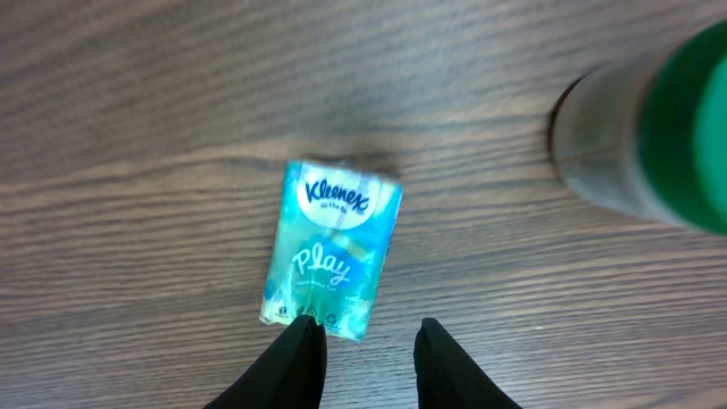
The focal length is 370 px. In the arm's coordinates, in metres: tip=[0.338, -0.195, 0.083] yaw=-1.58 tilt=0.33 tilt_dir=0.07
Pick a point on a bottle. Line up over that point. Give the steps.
Bottle: pixel (640, 131)
Where the gripper would land: (366, 264)
Gap right in the image: about 0.084 m
Gap up in the image: about 0.055 m
Image right, in the arm's axes = (cos(yaw), sin(yaw)) = (cos(-1.58), sin(-1.58)) = (-0.009, -1.000)
Image up, in the arm's axes = (-sin(yaw), cos(yaw)) = (1.000, -0.009)
Move = gap right * image right + gap up * image up = 0.084 * (-0.009, -1.000) + 0.055 * (1.000, -0.009) = (0.054, -0.084) m
New position = tip + move = (0.338, -0.195) + (0.054, -0.084) = (0.392, -0.279) m
Distance to move = sqrt(0.054^2 + (-0.084)^2) = 0.100 m
Lined up already (within 0.02 m)? 0.100 >= 0.02, so no
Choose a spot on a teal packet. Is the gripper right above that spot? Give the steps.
Teal packet: pixel (339, 208)
Where the gripper would land: (366, 264)
Gap right in the image: about -0.012 m
Gap up in the image: about 0.024 m
Image right, in the arm's axes = (cos(yaw), sin(yaw)) = (cos(-1.58), sin(-1.58)) = (-0.009, -1.000)
Image up, in the arm's axes = (-sin(yaw), cos(yaw)) = (1.000, -0.009)
Move = gap right * image right + gap up * image up = -0.012 * (-0.009, -1.000) + 0.024 * (1.000, -0.009) = (0.024, 0.012) m
New position = tip + move = (0.338, -0.195) + (0.024, 0.012) = (0.362, -0.183) m
Distance to move = sqrt(0.024^2 + 0.012^2) = 0.027 m
Lined up (within 0.02 m)? 0.027 >= 0.02, so no
